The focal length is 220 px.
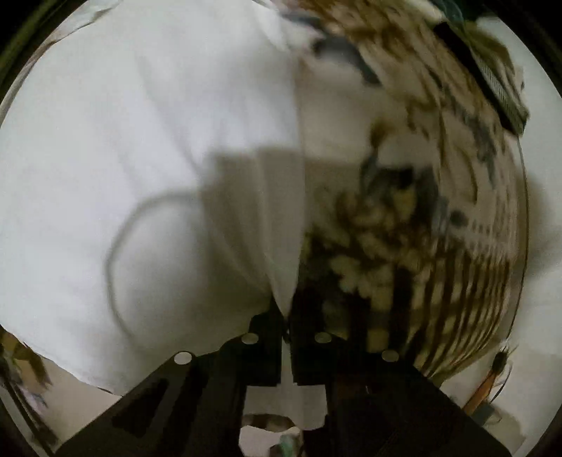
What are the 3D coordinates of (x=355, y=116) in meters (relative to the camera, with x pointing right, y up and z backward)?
(0.042, 0.073, -0.109)

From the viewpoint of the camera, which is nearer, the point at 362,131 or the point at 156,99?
the point at 156,99

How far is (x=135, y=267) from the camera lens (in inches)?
3.61

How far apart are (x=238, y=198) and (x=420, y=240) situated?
0.12 metres

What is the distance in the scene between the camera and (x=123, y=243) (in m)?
0.09

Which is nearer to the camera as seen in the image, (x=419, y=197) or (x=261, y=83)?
(x=261, y=83)

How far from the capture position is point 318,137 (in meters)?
0.11

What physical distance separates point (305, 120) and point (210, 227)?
74mm

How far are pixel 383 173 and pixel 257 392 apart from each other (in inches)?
6.12

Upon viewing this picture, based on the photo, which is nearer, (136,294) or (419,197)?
(136,294)

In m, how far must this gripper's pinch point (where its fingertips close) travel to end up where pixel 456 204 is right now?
0.15

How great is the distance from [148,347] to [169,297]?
0.04 metres

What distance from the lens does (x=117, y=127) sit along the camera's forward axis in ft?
0.26

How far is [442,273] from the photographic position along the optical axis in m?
0.13

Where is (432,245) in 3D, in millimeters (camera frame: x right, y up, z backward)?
(103, -4, -127)

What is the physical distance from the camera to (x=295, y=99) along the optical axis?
0.10 metres

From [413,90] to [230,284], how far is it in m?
0.19

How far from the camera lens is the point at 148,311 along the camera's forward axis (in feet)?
0.32

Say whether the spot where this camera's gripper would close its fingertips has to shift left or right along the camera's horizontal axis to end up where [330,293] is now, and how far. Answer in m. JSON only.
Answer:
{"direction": "right", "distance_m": 0.025}

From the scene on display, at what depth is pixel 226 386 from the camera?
0.180 feet

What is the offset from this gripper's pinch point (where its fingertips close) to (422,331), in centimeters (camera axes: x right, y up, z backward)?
(10.5, -3.5, 0.0)

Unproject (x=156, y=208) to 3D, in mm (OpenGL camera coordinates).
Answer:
(-63, 15, -92)

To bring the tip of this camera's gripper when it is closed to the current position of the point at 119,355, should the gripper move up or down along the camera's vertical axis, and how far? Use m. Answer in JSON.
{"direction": "down", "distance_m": 0.037}

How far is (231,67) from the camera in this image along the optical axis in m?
0.09

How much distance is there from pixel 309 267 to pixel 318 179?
4.5 centimetres
